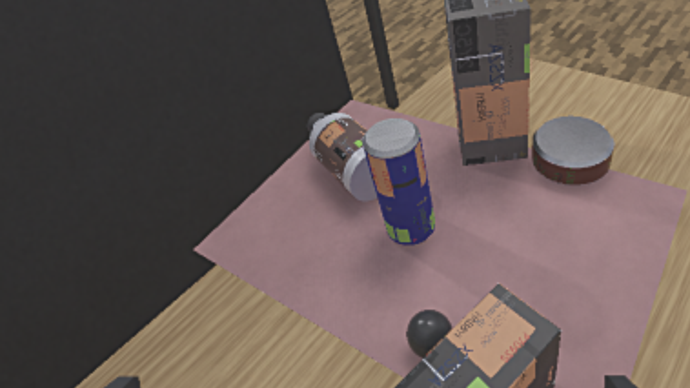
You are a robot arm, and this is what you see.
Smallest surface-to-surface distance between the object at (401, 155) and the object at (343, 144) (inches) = 1.4
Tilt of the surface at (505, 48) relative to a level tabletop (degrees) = 90
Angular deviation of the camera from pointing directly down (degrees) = 46
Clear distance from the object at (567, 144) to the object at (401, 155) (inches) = 5.2
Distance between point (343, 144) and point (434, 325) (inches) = 9.0
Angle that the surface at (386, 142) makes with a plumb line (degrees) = 88
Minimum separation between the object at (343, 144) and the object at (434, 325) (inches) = 6.4
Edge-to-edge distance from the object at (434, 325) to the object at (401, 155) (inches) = 3.4
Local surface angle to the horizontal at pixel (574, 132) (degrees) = 0
